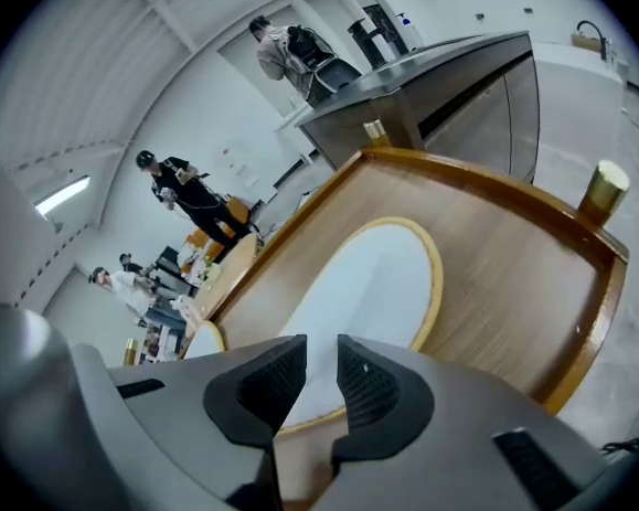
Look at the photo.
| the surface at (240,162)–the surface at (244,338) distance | 9 ft |
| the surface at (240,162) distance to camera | 7 ft |
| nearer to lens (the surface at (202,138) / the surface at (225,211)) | the surface at (225,211) |
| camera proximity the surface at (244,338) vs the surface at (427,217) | the surface at (427,217) |
